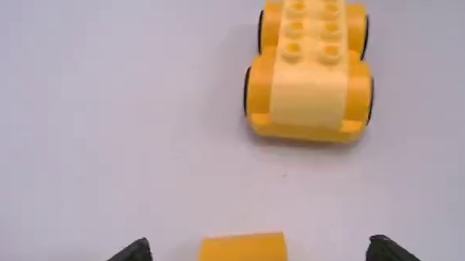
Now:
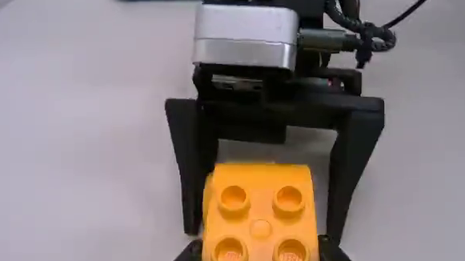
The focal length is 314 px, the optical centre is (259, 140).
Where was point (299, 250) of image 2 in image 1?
moved
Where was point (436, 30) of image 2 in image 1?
out of view
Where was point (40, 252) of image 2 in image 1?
[81, 94]
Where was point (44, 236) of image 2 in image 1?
[83, 81]
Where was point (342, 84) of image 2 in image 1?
moved
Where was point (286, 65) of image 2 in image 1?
out of view
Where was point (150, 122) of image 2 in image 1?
out of view
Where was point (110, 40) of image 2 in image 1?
out of view
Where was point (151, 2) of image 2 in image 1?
out of view
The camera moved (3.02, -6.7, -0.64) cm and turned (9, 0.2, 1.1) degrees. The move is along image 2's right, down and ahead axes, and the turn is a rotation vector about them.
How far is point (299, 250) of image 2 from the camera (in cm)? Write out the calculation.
In image 1: it moved, so can't triangulate
Depth by eye ~ 8.5 cm
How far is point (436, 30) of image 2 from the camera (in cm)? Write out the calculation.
In image 1: out of view, so can't triangulate
Depth by eye ~ 35.7 cm
